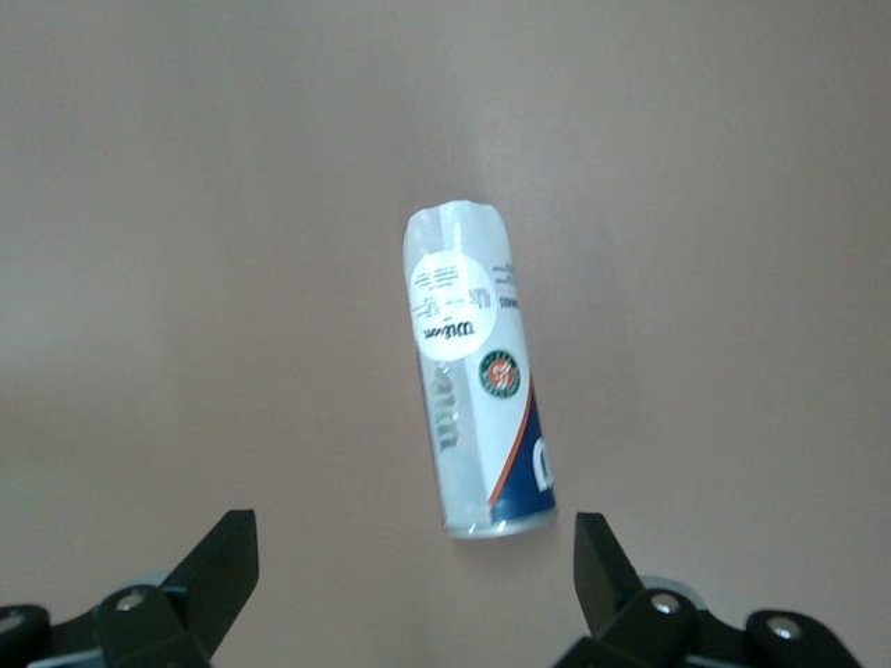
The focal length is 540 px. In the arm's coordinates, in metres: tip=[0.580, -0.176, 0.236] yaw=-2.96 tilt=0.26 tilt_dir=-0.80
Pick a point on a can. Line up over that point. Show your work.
Can: pixel (490, 448)
Going straight down, the gripper lands at: (474, 475)
Offset right in the image ≈ 0.010 m
Offset up in the image ≈ 0.016 m
Image right, in the arm's axes = (cos(yaw), sin(yaw)) = (cos(-2.96), sin(-2.96)) = (-0.984, -0.181)
Image up, in the arm's axes = (-sin(yaw), cos(yaw)) = (0.181, -0.984)
Move = offset right × image right + offset up × image up = 0.010 × (-0.984, -0.181) + 0.016 × (0.181, -0.984) = (-0.007, -0.018) m
Goal = tip + move = (0.580, -0.176) + (-0.007, -0.018) = (0.573, -0.194) m
Length of the move = √((-0.007)² + (-0.018)²) = 0.019 m
Lined up to begin with (within 0.02 m)? 0.019 < 0.02, so yes
